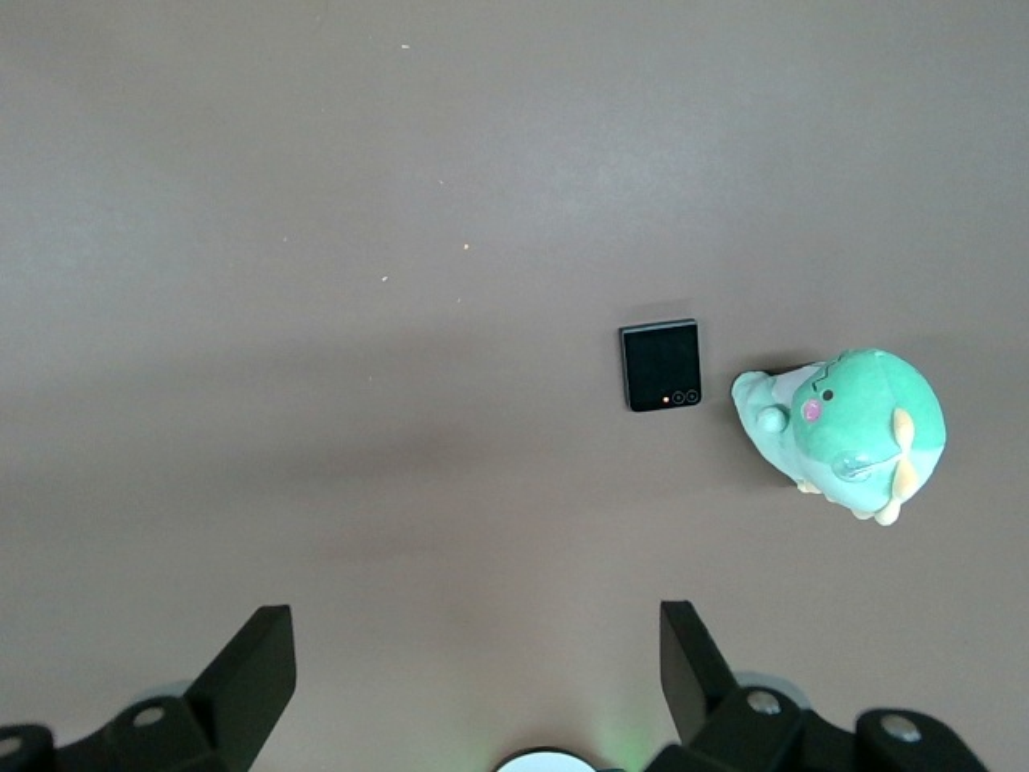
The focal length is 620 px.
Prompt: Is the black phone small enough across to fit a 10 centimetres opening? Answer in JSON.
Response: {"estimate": true}

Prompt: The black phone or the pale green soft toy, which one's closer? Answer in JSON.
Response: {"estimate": "pale green soft toy"}

